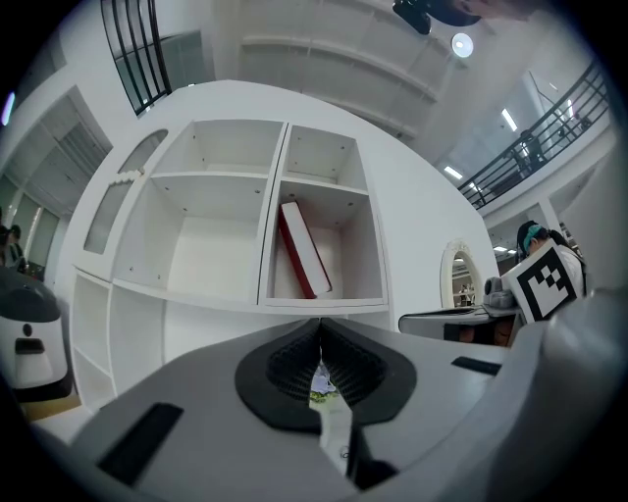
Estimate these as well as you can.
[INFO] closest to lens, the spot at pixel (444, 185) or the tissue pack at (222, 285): Not in the image.
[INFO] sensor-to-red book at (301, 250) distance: 371mm.
